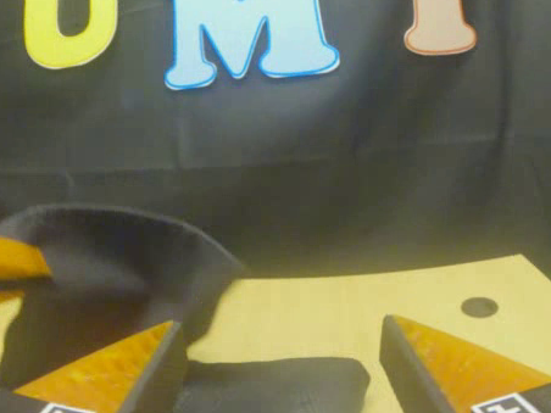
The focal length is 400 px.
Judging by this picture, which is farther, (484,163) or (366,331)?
(484,163)

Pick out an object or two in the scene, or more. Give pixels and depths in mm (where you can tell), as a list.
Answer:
- light wooden table [354, 303]: 569 mm
- lifted legs [110, 252]

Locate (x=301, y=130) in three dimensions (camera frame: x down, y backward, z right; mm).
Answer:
(-159, -709, 49)

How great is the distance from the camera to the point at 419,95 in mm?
680

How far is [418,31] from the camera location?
62.9 centimetres

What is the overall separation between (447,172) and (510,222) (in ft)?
0.658

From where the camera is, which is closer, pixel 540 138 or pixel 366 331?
pixel 366 331

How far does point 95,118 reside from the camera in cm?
75.0

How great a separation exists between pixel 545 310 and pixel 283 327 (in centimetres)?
38.3

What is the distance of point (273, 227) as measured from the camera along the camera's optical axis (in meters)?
0.770

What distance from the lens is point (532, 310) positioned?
0.459 metres

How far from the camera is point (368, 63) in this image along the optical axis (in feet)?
2.160

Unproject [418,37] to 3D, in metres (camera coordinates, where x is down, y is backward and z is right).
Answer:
(-0.355, -0.633, 0.275)

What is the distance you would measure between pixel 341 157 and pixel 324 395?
0.502m

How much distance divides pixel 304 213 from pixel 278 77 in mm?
302

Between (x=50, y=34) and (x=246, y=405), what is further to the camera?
(x=50, y=34)

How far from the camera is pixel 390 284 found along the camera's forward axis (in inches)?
24.19

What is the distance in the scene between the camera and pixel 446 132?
0.699 m
